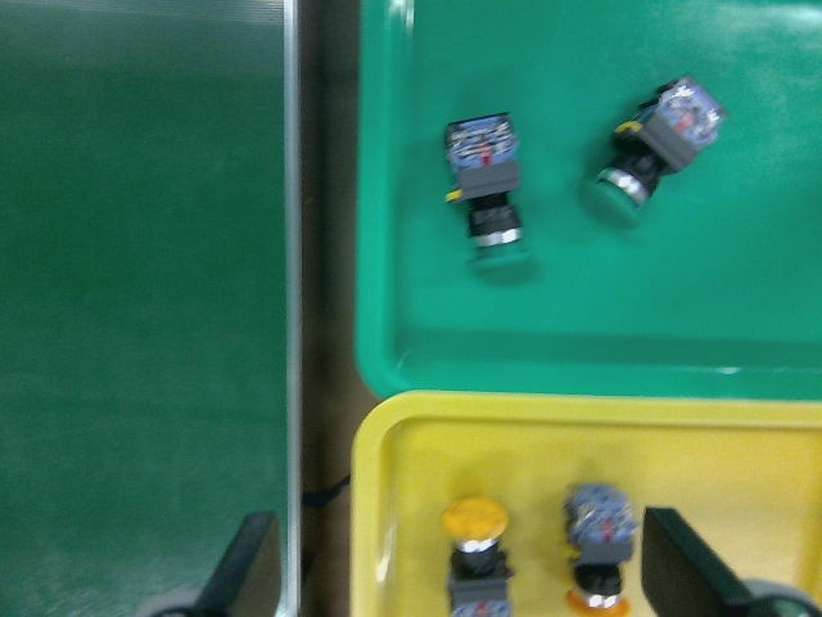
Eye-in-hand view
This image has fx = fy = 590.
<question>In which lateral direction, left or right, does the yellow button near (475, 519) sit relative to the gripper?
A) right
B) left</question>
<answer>A) right</answer>
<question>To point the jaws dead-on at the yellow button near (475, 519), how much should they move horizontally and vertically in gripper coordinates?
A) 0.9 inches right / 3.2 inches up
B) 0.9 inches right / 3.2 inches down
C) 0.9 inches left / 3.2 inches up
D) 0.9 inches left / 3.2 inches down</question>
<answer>B) 0.9 inches right / 3.2 inches down</answer>
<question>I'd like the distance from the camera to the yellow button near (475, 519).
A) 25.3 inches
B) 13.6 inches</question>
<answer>B) 13.6 inches</answer>
